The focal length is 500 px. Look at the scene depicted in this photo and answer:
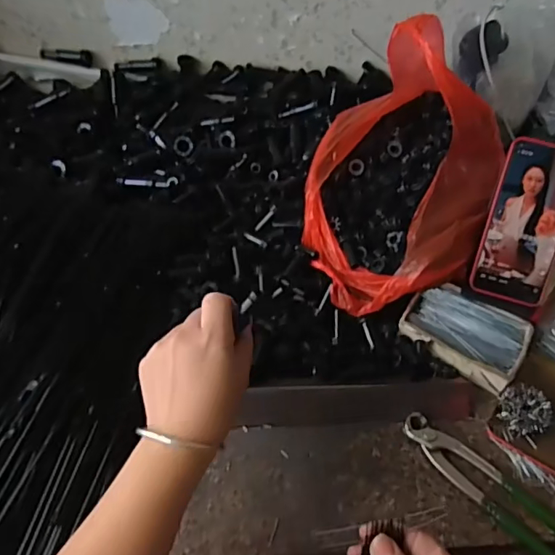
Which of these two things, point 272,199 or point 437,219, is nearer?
point 437,219

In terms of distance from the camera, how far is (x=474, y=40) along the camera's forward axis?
0.615 meters

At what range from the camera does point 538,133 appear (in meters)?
0.702

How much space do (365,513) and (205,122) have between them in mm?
539

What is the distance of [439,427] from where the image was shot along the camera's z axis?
0.478m

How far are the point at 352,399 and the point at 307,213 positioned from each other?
0.204m

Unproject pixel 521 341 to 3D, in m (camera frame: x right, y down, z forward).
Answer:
(0.266, 0.070, 0.510)

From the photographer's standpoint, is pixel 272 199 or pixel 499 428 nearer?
pixel 499 428

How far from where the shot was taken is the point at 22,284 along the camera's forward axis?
1.633ft

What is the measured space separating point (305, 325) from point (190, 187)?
0.214m

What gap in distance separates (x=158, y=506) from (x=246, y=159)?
432mm

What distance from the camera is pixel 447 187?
52.0 centimetres

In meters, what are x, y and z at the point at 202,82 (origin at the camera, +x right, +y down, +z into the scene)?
(-0.108, -0.297, 0.790)

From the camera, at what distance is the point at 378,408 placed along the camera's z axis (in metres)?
0.486

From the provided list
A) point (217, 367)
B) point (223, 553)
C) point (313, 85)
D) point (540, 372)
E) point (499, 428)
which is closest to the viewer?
point (217, 367)

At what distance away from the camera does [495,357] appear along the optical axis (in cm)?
50.1

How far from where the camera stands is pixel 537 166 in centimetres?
47.6

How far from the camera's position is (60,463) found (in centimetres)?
43.6

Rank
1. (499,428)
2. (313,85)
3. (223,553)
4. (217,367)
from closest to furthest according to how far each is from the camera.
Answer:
(217,367), (223,553), (499,428), (313,85)

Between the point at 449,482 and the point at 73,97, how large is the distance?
0.703 meters

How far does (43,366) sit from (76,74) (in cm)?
50.6

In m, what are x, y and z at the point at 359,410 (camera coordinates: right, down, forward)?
(0.082, 0.130, 0.484)

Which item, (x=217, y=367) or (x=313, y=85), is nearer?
(x=217, y=367)
